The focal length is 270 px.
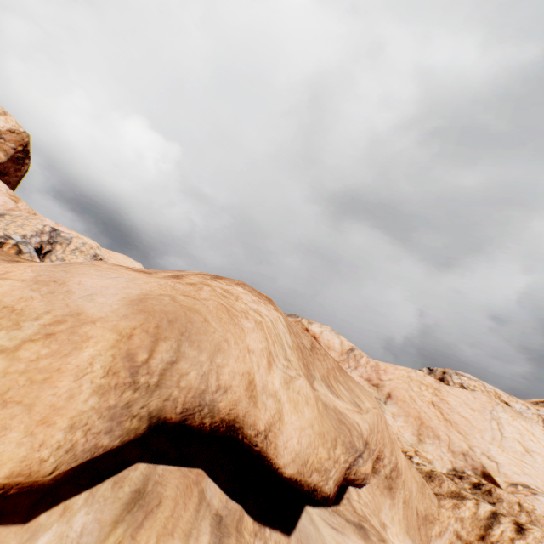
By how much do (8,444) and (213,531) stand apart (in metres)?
2.84

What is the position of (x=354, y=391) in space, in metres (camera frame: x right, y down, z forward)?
(2.28, 3.29, 7.49)

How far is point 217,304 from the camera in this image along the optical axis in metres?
4.52

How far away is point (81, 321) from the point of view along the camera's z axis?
3.04 metres

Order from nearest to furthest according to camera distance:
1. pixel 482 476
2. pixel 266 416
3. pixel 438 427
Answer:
pixel 266 416 → pixel 482 476 → pixel 438 427

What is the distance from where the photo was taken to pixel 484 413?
21812mm

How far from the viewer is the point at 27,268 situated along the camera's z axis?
12.0 feet

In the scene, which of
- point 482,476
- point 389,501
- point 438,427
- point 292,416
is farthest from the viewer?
point 438,427

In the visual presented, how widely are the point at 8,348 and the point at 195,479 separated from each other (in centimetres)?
306

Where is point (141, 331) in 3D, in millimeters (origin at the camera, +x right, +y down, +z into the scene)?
(-1592, 731, 3318)

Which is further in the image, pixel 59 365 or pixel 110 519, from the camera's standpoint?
pixel 110 519

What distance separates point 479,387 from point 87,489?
89.3 m

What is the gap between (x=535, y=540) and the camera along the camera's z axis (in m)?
8.50

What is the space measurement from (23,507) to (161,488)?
1380 millimetres

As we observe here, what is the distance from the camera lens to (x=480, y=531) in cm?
898

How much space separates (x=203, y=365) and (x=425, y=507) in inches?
426

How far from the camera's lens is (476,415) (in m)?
21.7

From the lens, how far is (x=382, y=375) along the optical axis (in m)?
27.8

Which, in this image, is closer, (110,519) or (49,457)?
(49,457)

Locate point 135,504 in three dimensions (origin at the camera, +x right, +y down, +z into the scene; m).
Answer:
(-1.60, 2.72, 3.19)

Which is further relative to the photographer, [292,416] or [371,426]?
[371,426]

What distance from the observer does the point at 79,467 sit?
8.80 feet

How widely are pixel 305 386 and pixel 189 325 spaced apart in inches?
95.2
